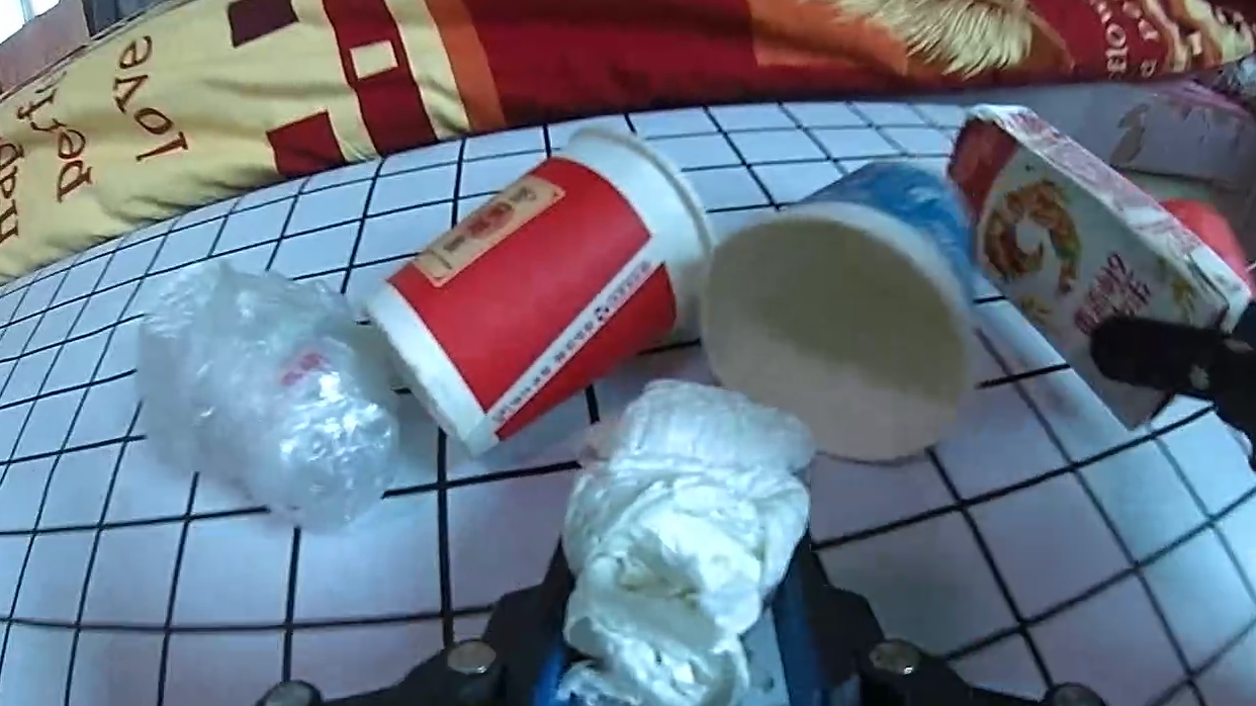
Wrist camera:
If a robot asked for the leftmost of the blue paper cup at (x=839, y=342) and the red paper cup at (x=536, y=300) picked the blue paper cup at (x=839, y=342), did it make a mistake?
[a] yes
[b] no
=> a
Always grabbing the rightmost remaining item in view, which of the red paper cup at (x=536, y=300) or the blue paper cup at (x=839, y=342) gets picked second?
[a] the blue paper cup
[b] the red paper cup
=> b
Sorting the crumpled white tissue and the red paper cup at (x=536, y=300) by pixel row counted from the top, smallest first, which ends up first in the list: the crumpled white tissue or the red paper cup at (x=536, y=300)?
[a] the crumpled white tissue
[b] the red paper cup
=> b
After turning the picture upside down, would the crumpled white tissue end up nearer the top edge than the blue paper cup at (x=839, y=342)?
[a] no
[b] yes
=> b
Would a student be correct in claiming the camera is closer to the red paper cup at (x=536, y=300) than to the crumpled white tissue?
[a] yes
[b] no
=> b
